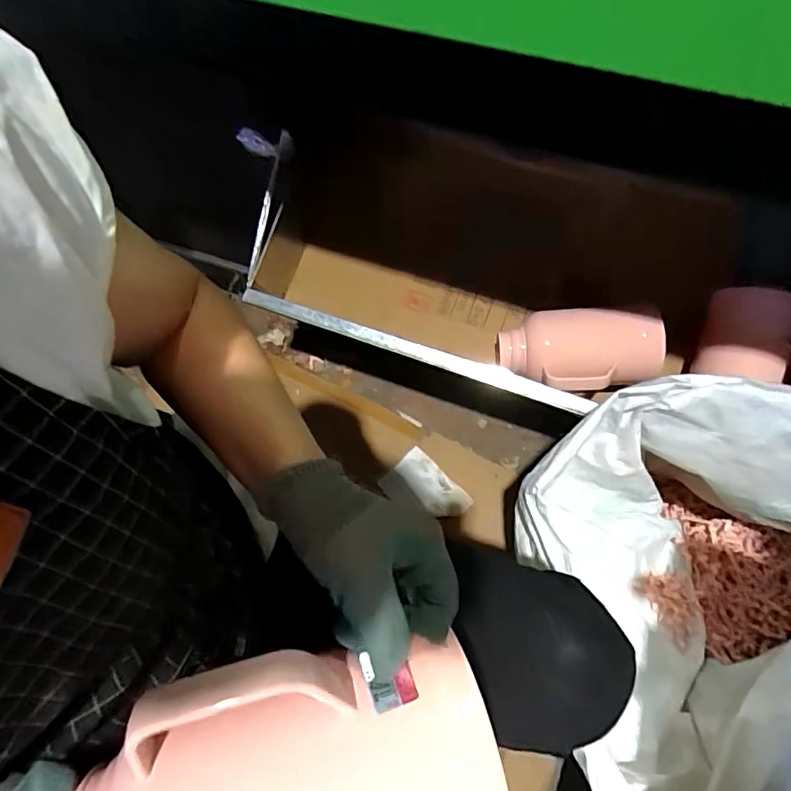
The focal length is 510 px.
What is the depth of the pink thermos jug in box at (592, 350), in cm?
74.8
